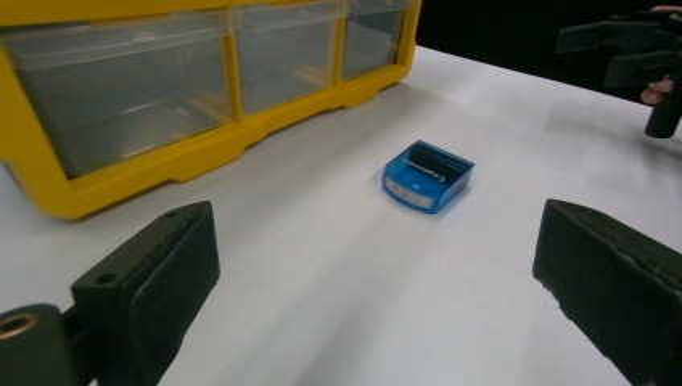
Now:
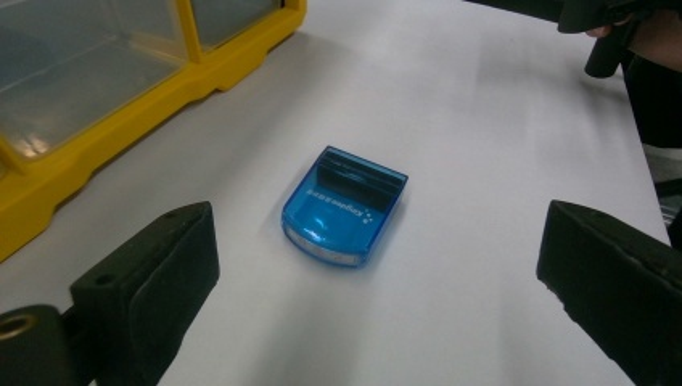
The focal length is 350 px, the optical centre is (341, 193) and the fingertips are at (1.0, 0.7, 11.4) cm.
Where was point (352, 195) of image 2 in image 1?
[433, 167]
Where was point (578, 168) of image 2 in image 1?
[624, 193]
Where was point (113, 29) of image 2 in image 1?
[286, 63]
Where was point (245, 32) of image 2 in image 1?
[367, 74]
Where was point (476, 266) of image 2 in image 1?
[521, 231]
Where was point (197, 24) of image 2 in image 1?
[341, 62]
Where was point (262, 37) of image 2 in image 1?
[379, 79]
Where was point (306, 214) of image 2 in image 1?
[400, 171]
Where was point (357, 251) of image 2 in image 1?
[433, 195]
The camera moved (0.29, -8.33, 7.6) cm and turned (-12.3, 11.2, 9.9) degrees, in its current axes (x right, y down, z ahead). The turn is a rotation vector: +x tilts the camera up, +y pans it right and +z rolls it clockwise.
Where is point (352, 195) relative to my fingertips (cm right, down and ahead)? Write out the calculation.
Match in image 1: (433, 167)
Lens distortion: small
Corrected for the turn = (433, 167) rotated by (12.3, -11.2, -9.9) degrees = (353, 81)
Parallax in y = 81 - 195 = -114 px
Pixels from centre = 81 - 193 = -112 px
Depth = (focal length × move down - pixels from centre × move ahead) / parallax = (350 × (-8.33) - (-112) × 7.6) / (-114) = (-2915.5 - (-851.2)) / (-114) = -2064.3 / (-114) = 18.1 cm
Right of the camera = (x - centre x) × depth / focal length = (352 - 341) × 18.1 / 350 = 0.6 cm
Down from the camera = (y - centre y) × depth / focal length = (195 - 193) × 18.1 / 350 = 0.1 cm
From the fingertips = (right, down, depth) - fingertips = (0.6, 0.1, 18.1) - (1.0, 0.7, 11.4) = (-0.4, -0.6, 6.7) cm
Between the fingers? no
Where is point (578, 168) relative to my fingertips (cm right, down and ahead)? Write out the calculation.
Match in image 1: (624, 193)
Lens distortion: small
Corrected for the turn = (624, 193) rotated by (12.3, -11.2, -9.9) degrees = (523, 82)
Parallax in y = 82 - 168 = -86 px
Pixels from centre = 82 - 193 = -111 px
Depth = (focal length × move down - pixels from centre × move ahead) / parallax = (350 × (-8.33) - (-111) × 7.6) / (-86) = (-2915.5 - (-843.6)) / (-86) = -2071.9 / (-86) = 24.1 cm
Right of the camera = (x - centre x) × depth / focal length = (578 - 341) × 24.1 / 350 = 16.3 cm
Down from the camera = (y - centre y) × depth / focal length = (168 - 193) × 24.1 / 350 = -1.7 cm
From the fingertips = (right, down, depth) - fingertips = (16.3, -1.7, 24.1) - (1.0, 0.7, 11.4) = (15.3, -2.4, 12.7) cm
Between the fingers? no
